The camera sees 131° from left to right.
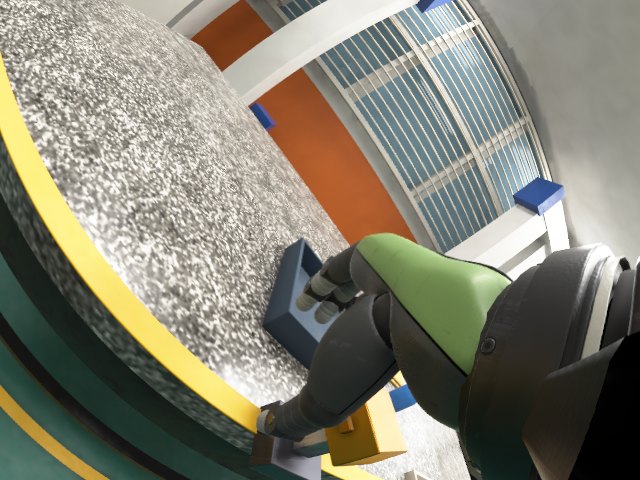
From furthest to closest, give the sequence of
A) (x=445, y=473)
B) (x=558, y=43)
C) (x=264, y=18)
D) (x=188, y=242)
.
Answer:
(x=264, y=18) > (x=558, y=43) > (x=445, y=473) > (x=188, y=242)

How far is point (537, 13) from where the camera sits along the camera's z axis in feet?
4.419

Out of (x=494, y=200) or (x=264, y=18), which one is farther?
(x=494, y=200)

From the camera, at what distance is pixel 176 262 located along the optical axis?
260mm

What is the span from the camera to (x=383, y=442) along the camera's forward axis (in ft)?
0.531

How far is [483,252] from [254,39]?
10.222ft

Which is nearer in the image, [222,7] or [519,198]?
[222,7]

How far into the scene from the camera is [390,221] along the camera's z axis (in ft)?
10.043

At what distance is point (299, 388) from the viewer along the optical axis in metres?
0.318

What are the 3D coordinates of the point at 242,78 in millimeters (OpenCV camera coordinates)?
(-555, -1157, 1725)

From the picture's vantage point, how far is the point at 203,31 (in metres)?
2.261

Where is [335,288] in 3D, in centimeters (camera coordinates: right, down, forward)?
(1.1, 3.6, 20.3)

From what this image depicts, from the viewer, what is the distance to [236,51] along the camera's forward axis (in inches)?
93.45

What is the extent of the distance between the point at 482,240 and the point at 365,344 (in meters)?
2.871

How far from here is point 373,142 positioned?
2.659 metres

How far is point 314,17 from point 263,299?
2032 mm

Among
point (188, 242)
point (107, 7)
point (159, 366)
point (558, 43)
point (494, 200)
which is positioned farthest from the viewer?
point (494, 200)

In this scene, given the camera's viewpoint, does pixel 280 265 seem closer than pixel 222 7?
Yes

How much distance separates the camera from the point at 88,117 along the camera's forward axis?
0.218 m

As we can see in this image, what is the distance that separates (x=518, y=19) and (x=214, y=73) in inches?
113.04

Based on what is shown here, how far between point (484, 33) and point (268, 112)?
8.327 ft

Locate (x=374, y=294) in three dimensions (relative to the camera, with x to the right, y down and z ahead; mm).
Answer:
(19, 19, 97)

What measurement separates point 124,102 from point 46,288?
0.267 meters
